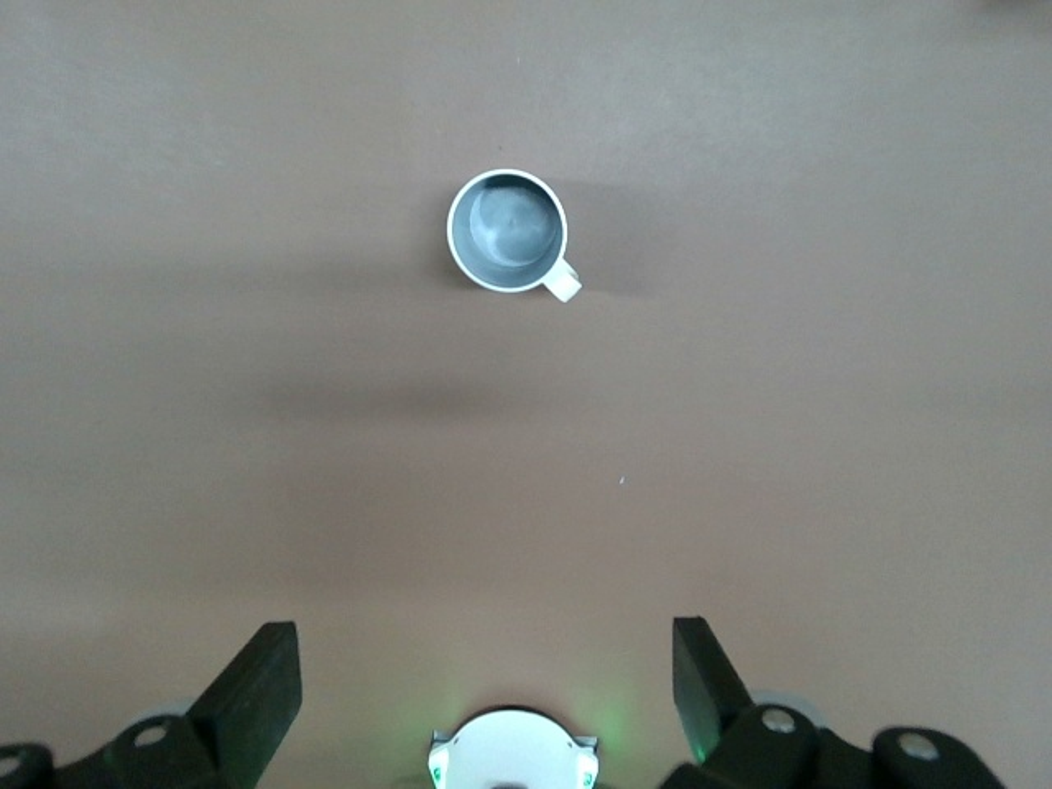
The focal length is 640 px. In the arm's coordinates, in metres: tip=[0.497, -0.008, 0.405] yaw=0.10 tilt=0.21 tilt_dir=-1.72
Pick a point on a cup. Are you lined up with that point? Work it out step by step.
Cup: pixel (505, 229)
Where the gripper would land: (537, 317)
Offset right in the image ~ -0.026 m
Offset up in the image ~ 0.075 m
Image right, in the arm's axes = (cos(yaw), sin(yaw)) = (cos(0.10), sin(0.10)) = (0.995, 0.100)
Image up, in the arm's axes = (-sin(yaw), cos(yaw)) = (-0.100, 0.995)
Move = offset right * image right + offset up * image up = -0.026 * (0.995, 0.100) + 0.075 * (-0.100, 0.995) = (-0.033, 0.072) m
New position = tip + move = (0.497, -0.008) + (-0.033, 0.072) = (0.464, 0.064) m
Distance to move = sqrt((-0.033)**2 + 0.072**2) = 0.079 m
Lined up (within 0.02 m)? 0.079 >= 0.02, so no
